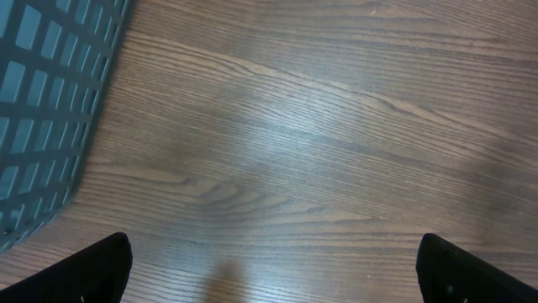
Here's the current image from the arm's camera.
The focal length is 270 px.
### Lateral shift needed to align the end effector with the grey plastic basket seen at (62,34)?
15.4 cm left.

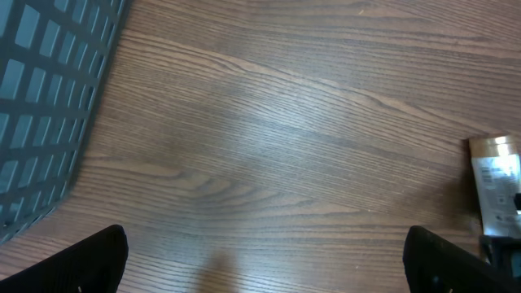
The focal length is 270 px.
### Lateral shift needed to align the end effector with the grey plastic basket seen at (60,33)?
15.4 cm left.

